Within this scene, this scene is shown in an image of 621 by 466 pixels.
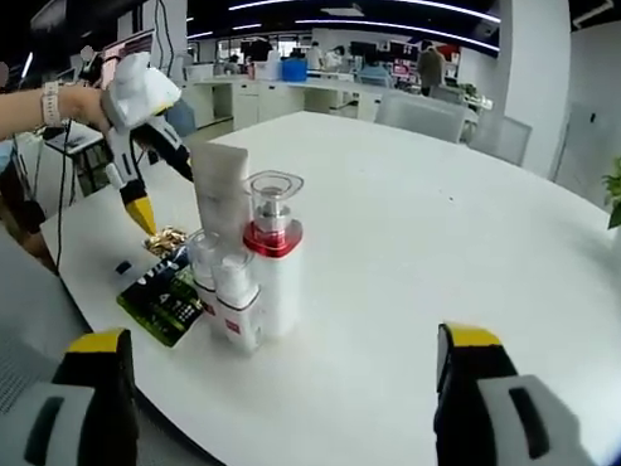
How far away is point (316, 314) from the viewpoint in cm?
28.5

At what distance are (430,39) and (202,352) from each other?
6.08 metres

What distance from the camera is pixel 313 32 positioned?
181.24 inches

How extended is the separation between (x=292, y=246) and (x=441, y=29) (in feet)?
19.77

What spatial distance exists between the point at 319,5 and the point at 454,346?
20.081ft

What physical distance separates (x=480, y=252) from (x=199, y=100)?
3794 mm

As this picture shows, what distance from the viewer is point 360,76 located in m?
3.00

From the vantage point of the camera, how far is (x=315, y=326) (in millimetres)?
271

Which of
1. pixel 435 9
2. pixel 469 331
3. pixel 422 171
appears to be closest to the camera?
pixel 469 331

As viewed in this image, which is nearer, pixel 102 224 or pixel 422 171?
pixel 102 224

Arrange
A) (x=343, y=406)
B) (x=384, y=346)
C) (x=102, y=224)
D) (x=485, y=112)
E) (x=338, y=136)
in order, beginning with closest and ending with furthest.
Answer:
(x=343, y=406), (x=384, y=346), (x=102, y=224), (x=338, y=136), (x=485, y=112)

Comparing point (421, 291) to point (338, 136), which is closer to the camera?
point (421, 291)

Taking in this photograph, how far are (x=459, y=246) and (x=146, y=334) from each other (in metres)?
0.46

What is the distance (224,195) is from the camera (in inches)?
7.38

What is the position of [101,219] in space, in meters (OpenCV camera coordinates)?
(-0.391, -0.017, 0.386)

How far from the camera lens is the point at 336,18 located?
169.00 inches

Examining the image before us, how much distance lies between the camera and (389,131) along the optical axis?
38.19 inches

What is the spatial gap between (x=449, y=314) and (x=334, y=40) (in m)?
6.15

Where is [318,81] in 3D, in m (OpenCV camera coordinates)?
(0.121, -1.757, 2.732)

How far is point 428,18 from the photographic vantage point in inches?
142.45

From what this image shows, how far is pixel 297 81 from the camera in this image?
256.8 cm

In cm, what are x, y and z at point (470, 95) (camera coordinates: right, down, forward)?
(293.5, -235.0, 363.2)

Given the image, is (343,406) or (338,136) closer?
(343,406)
